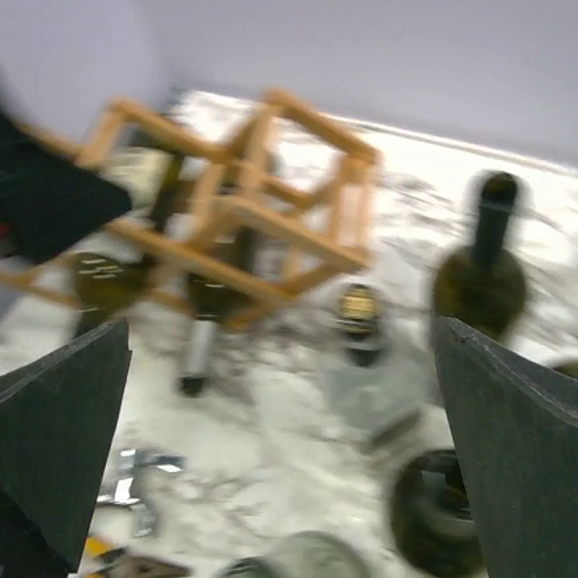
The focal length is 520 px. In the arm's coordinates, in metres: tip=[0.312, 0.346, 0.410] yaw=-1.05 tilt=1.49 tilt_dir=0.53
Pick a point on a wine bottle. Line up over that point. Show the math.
Wine bottle: pixel (479, 287)
Spot straight below the gripper: (372, 535)
Offset right in the image: about 0.094 m
Offset up in the image: about 0.112 m
Image right, in the arm's axes = (cos(yaw), sin(yaw)) = (cos(-1.05), sin(-1.05)) = (0.498, -0.867)
Image up, in the arm's axes = (-sin(yaw), cos(yaw)) = (0.867, 0.498)
Move = offset right * image right + offset up * image up = 0.094 * (0.498, -0.867) + 0.112 * (0.867, 0.498) = (0.144, -0.026) m
Goal = tip + move = (0.312, 0.346) + (0.144, -0.026) = (0.456, 0.320) m
Distance to move = sqrt(0.144^2 + (-0.026)^2) = 0.146 m
Lined up before moving (within 0.02 m)? 0.146 >= 0.02, so no
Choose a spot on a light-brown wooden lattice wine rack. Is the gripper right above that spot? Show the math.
Light-brown wooden lattice wine rack: pixel (339, 246)
Spot straight below the gripper: (372, 535)
Offset right in the image: about 0.002 m
Offset up in the image: about 0.186 m
Image right, in the arm's axes = (cos(yaw), sin(yaw)) = (cos(-1.05), sin(-1.05)) = (0.498, -0.867)
Image up, in the arm's axes = (-sin(yaw), cos(yaw)) = (0.867, 0.498)
Move = offset right * image right + offset up * image up = 0.002 * (0.498, -0.867) + 0.186 * (0.867, 0.498) = (0.162, 0.091) m
Goal = tip + move = (0.312, 0.346) + (0.162, 0.091) = (0.474, 0.437) m
Distance to move = sqrt(0.162^2 + 0.091^2) = 0.186 m
Lined up (within 0.02 m)? 0.186 >= 0.02, so no
